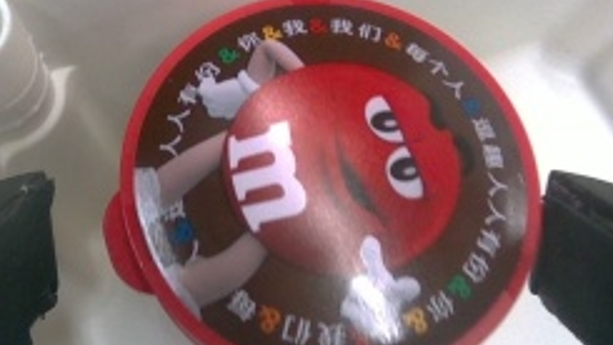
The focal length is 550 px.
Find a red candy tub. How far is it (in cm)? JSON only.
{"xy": [331, 191], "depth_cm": 7.8}
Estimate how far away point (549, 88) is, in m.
0.175
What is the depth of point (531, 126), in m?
0.170
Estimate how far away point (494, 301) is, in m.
0.076
